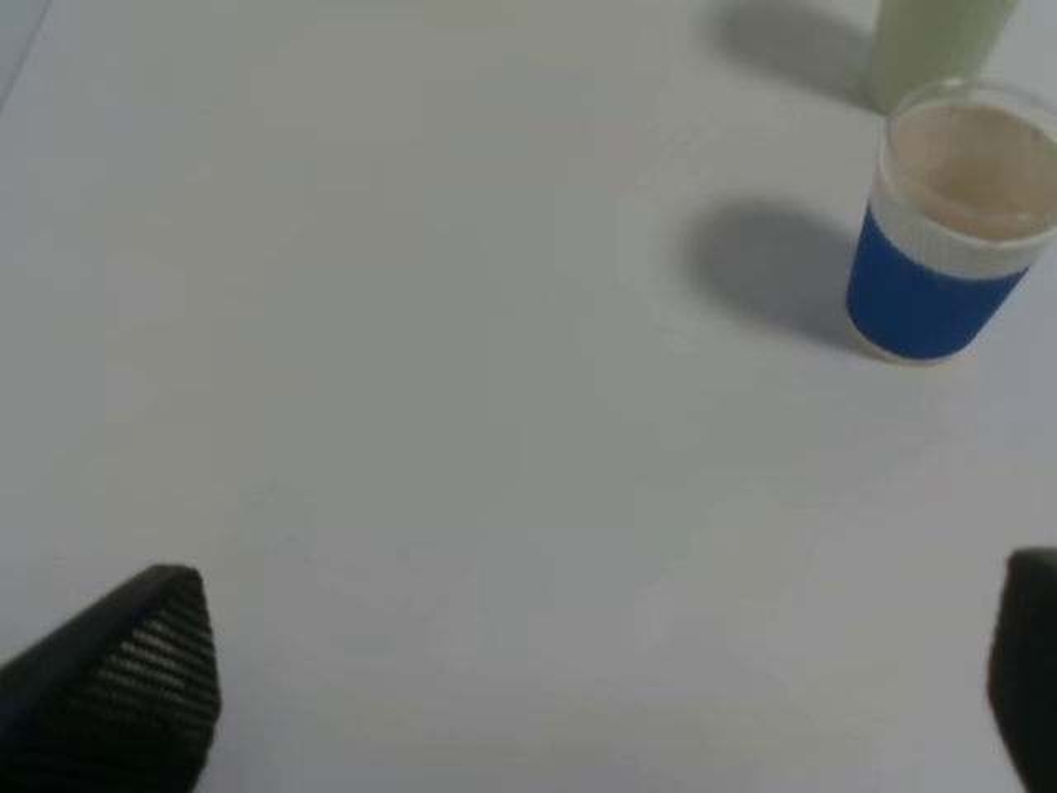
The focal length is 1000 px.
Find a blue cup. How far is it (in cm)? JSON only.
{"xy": [960, 222], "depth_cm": 33.7}
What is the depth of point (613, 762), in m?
0.327
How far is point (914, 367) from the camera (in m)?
0.413
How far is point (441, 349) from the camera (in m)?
0.419
